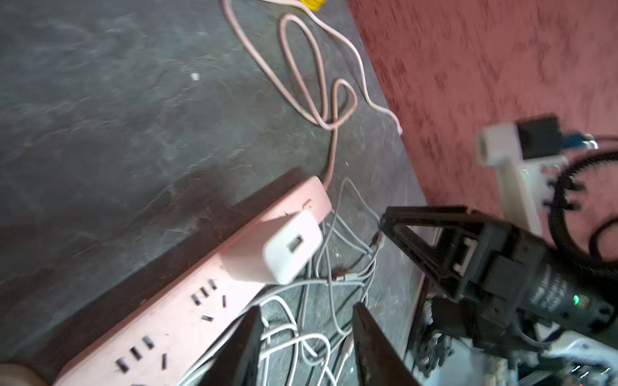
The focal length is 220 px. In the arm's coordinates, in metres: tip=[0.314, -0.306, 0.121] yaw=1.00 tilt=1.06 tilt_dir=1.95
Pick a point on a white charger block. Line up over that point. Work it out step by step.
White charger block: at (267, 258)
Spot straight below the gripper: (218, 296)
Offset right in the picture ≈ -0.002 m
Offset up in the picture ≈ 0.022 m
Picture right, in the arm's axes = (cos(yaw), sin(yaw)) = (cos(1.00), sin(1.00)) = (0.540, 0.841)
Picture up, in the arm's axes = (-sin(yaw), cos(yaw)) = (-0.841, 0.540)
Move = offset right × picture right + offset up × picture up = -0.002 × (0.540, 0.841) + 0.022 × (-0.841, 0.540) = (-0.020, 0.010) m
New position = tip + move = (0.314, -0.306) + (-0.020, 0.010) = (0.294, -0.296) m
Distance to move = √((-0.020)² + 0.010²) = 0.022 m
Lined up already (within 0.02 m)? 0.022 ≥ 0.02, so no
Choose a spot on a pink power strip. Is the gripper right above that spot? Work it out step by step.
Pink power strip: at (146, 351)
Spot straight below the gripper: (218, 296)
Offset right in the picture ≈ -0.037 m
Offset up in the picture ≈ -0.024 m
Picture right, in the arm's axes = (cos(yaw), sin(yaw)) = (cos(1.00), sin(1.00)) = (0.540, 0.841)
Picture up, in the arm's axes = (-sin(yaw), cos(yaw)) = (-0.841, 0.540)
Move = offset right × picture right + offset up × picture up = -0.037 × (0.540, 0.841) + (-0.024) × (-0.841, 0.540) = (0.000, -0.044) m
New position = tip + move = (0.314, -0.306) + (0.000, -0.044) = (0.314, -0.350) m
Distance to move = √(0.000² + (-0.044)²) = 0.044 m
Lined up (within 0.02 m)? 0.044 ≥ 0.02, so no
